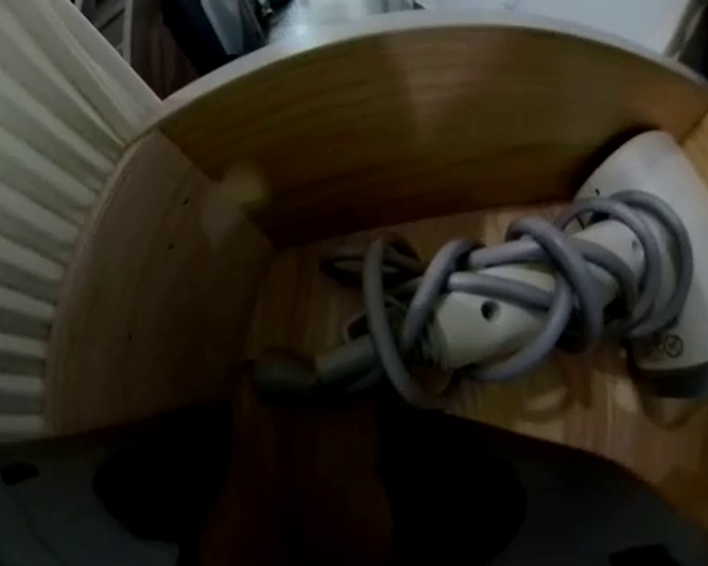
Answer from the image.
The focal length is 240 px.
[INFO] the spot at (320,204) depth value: 113 mm
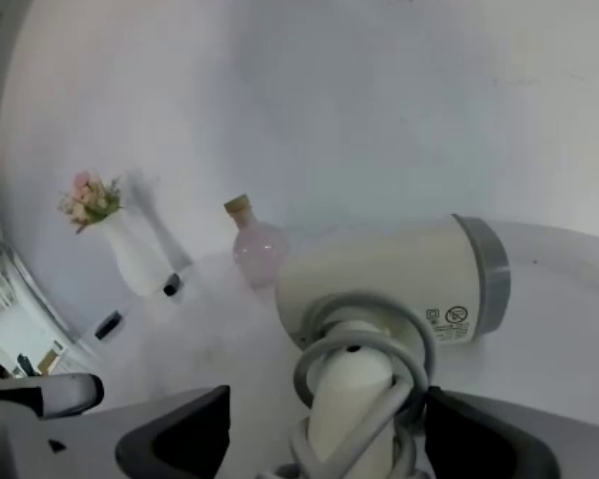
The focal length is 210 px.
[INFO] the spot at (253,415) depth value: 115 mm
